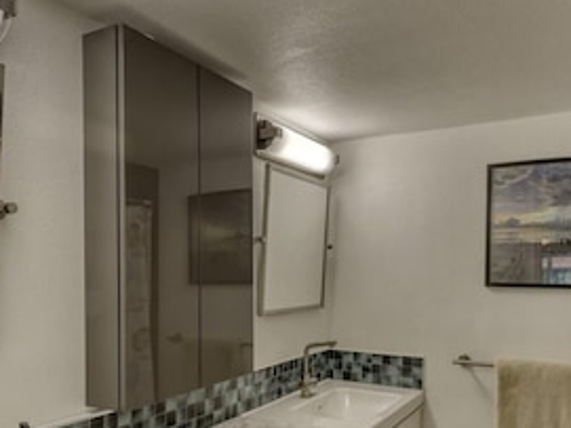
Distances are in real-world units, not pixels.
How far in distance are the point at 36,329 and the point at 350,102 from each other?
5.00 feet

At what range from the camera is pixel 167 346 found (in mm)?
1504

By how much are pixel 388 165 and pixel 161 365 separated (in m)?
1.70

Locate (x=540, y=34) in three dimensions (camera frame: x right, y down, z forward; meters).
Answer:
(0.75, -0.51, 1.68)

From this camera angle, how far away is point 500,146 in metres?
2.52

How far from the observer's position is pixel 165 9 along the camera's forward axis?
1489mm

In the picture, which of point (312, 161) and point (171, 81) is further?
point (312, 161)

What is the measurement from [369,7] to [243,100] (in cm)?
64

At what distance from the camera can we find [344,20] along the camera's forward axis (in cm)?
157

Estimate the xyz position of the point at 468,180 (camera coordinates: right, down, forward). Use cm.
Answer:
(85, -14, 257)

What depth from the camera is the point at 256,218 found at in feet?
7.31

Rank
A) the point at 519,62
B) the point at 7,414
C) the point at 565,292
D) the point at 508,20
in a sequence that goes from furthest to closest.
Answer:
the point at 565,292, the point at 519,62, the point at 508,20, the point at 7,414

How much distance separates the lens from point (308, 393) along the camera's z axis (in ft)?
7.90

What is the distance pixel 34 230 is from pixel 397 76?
1.35 m

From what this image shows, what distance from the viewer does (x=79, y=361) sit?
140 cm

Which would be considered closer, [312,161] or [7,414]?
[7,414]

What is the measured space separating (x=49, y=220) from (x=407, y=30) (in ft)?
3.79

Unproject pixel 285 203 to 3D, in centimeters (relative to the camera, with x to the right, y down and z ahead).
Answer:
(-1, -3, 240)

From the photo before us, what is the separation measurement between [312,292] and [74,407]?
1425 mm

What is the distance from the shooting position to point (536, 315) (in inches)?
93.0

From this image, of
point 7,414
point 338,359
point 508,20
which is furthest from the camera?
point 338,359

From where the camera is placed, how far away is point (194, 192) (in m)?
1.70

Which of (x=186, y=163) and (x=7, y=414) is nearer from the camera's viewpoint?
(x=7, y=414)
